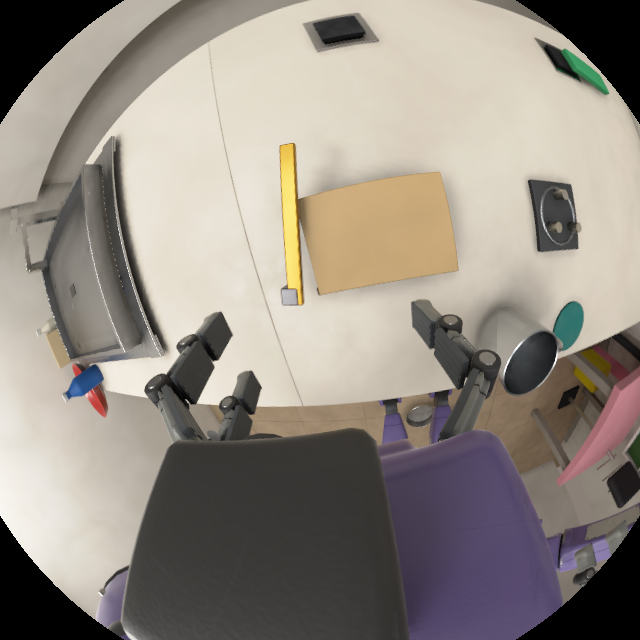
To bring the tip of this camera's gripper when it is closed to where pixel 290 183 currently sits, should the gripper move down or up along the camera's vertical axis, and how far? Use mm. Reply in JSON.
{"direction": "up", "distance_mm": 150}

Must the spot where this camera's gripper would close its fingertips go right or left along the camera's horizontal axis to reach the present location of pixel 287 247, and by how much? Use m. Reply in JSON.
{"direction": "left", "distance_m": 0.037}

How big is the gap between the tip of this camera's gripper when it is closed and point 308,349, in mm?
204

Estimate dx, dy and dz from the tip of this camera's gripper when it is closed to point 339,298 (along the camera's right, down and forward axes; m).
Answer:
(0.024, -0.041, 0.159)

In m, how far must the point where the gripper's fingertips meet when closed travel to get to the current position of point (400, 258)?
0.129

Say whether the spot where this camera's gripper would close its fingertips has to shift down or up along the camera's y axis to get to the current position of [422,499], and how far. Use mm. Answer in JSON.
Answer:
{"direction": "down", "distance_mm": 20}

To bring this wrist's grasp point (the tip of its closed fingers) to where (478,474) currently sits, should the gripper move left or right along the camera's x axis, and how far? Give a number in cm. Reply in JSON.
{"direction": "right", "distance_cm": 2.5}

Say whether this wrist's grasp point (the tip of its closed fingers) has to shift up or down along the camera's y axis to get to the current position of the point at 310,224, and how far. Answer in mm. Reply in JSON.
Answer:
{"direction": "up", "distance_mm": 112}

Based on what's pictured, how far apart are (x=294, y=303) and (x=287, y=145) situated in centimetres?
17.4

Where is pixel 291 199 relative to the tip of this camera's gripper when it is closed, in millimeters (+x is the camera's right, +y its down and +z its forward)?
(-32, -133, 52)

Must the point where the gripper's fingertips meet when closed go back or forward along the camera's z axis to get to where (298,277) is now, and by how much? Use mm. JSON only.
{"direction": "forward", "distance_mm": 82}

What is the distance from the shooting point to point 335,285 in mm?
245

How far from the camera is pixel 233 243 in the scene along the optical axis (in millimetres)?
311

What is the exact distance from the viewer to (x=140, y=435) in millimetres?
1076

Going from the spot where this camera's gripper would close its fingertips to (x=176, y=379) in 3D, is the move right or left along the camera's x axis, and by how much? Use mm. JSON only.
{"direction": "left", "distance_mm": 70}

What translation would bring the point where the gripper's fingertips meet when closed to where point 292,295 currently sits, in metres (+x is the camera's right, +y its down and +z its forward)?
(-0.033, -0.038, 0.090)

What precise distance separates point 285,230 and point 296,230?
0.012 meters

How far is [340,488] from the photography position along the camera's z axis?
1.7cm

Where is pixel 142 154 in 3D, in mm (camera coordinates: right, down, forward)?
(-363, -339, 270)
